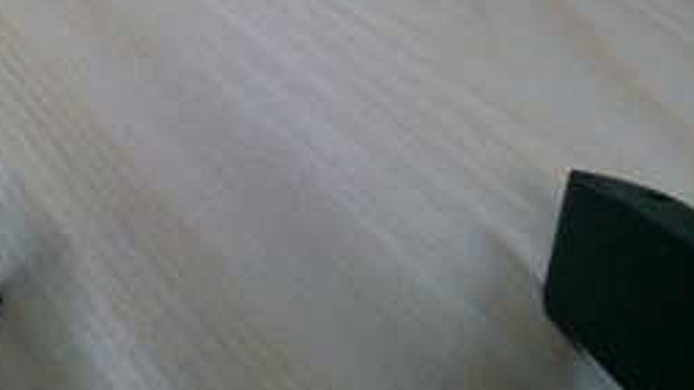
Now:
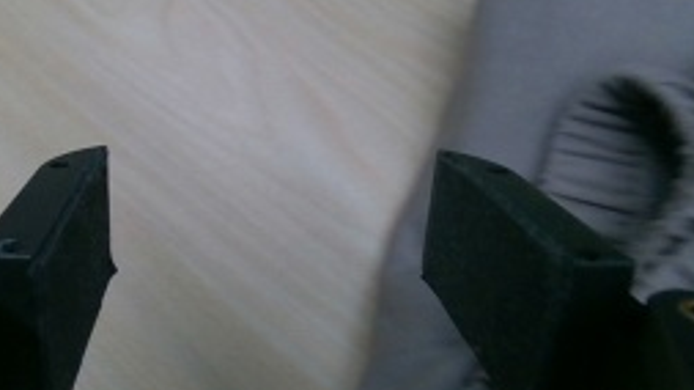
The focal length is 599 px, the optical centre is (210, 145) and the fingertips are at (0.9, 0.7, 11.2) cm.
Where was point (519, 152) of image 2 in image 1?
out of view
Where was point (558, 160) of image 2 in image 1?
out of view
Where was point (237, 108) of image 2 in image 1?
[439, 6]
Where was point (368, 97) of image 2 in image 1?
[645, 3]
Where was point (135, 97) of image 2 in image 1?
out of view
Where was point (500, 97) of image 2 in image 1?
out of view
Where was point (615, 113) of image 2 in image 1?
out of view
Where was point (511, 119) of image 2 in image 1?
out of view
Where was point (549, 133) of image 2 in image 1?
out of view
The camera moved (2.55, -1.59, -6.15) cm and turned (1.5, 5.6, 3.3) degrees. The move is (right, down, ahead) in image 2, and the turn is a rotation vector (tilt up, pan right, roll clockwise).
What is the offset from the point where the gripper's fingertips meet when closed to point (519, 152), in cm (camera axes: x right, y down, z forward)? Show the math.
Same point in image 1: out of view, so can't triangulate
Depth by eye ~ 15.7 cm
Right of the camera = (x - centre x) * depth / focal length = (519 - 210) * 15.7 / 599 = 8.1 cm
Down from the camera = (y - centre y) * depth / focal length = (152 - 145) * 15.7 / 599 = 0.2 cm
From the fingertips = (right, down, depth) - fingertips = (8.1, 0.2, 15.7) - (0.9, 0.7, 11.2) = (7.2, -0.5, 4.5) cm
Between the fingers? no
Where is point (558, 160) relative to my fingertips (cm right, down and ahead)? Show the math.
Same point in image 1: out of view, so can't triangulate
Depth by eye ~ 14.5 cm
Right of the camera = (x - centre x) * depth / focal length = (558 - 210) * 14.5 / 599 = 8.4 cm
Down from the camera = (y - centre y) * depth / focal length = (160 - 145) * 14.5 / 599 = 0.4 cm
From the fingertips = (right, down, depth) - fingertips = (8.4, 0.4, 14.5) - (0.9, 0.7, 11.2) = (7.5, -0.3, 3.3) cm
Between the fingers? no
